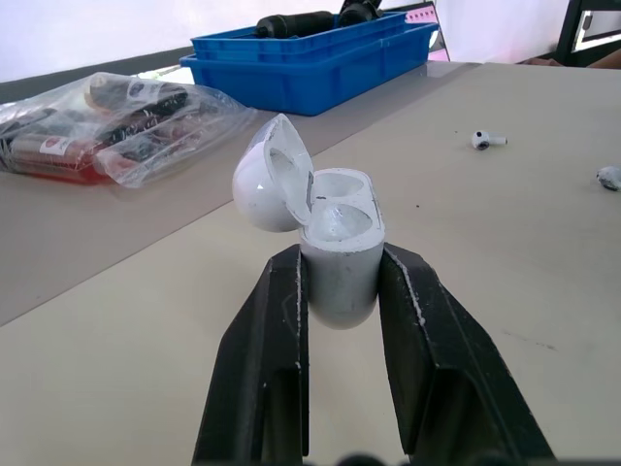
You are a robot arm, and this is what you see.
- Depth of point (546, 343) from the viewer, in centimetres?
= 15.8
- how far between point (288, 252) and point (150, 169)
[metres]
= 0.263
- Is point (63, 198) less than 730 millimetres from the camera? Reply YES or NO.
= YES.
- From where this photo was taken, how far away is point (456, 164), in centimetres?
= 30.6
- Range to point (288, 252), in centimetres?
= 8.6
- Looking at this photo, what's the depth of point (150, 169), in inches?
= 12.2
